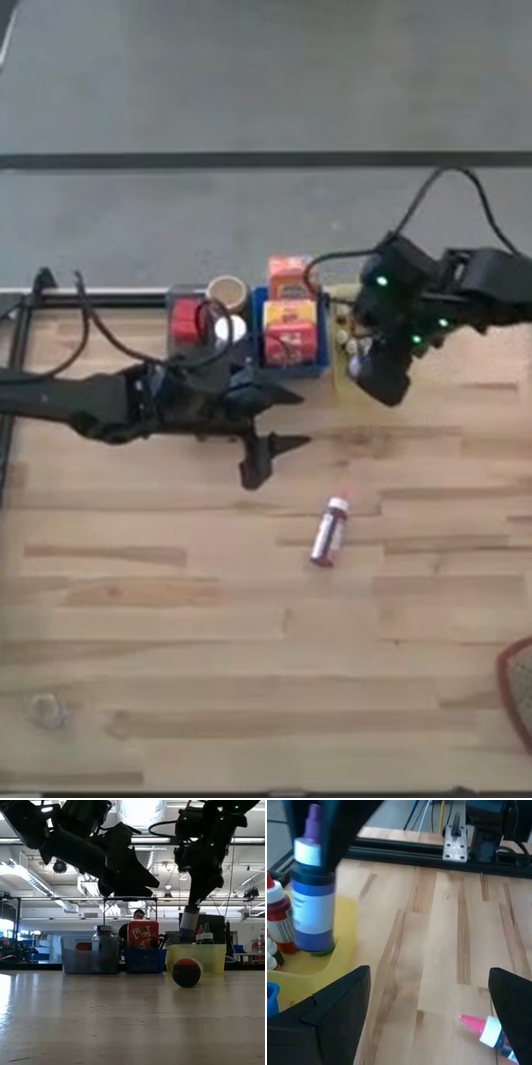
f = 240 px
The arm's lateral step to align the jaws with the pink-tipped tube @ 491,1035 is 69 millimeters to the right.
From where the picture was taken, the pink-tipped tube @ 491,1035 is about 231 millimeters away.
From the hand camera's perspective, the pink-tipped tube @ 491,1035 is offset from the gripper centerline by 115 millimeters down.
